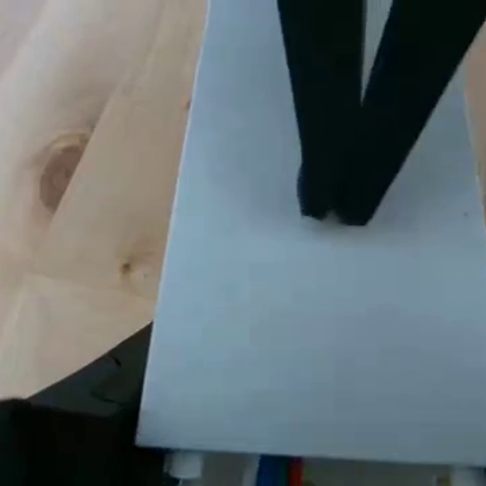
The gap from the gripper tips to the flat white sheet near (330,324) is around 4.1 cm.
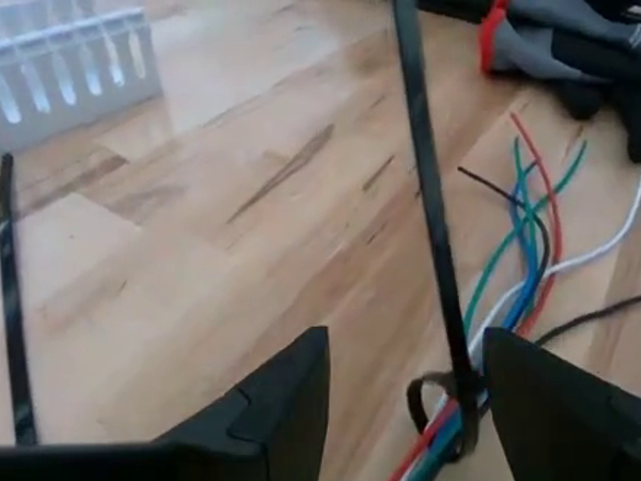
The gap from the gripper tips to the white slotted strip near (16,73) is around 23.2 cm.
